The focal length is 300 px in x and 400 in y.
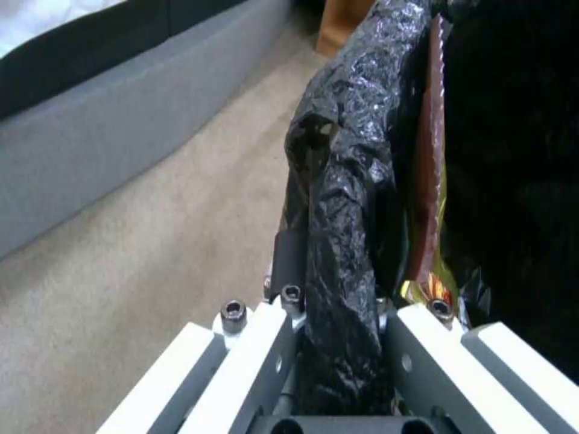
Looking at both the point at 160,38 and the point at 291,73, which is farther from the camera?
the point at 291,73

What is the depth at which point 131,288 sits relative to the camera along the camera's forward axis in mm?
514

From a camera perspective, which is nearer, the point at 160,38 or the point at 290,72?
the point at 160,38

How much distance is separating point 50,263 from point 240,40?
0.585m

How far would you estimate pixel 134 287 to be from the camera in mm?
516

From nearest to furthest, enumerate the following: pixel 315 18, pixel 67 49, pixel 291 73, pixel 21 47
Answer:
pixel 21 47 < pixel 67 49 < pixel 291 73 < pixel 315 18

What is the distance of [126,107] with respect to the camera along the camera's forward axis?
540mm

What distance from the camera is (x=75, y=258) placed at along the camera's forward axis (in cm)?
51.5

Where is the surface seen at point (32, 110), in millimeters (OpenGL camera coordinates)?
(-368, 115, -413)

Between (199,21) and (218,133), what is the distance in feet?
0.677

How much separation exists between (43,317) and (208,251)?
0.878ft

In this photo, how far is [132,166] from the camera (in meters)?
0.616

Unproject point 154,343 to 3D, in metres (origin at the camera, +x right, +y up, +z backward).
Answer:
(-0.224, -0.152, -0.477)

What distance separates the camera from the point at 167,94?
2.008ft

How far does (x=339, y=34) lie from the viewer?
115.2 centimetres

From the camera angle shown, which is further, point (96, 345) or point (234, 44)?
point (234, 44)

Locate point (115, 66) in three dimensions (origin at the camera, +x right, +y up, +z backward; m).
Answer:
(-0.306, 0.199, -0.507)

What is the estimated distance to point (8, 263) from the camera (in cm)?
48.2

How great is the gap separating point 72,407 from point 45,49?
36.4 centimetres

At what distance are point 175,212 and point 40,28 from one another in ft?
1.040

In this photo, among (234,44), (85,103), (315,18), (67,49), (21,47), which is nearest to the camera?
(21,47)

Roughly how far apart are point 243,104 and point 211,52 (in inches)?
7.48

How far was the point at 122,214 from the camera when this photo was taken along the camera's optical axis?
586 millimetres
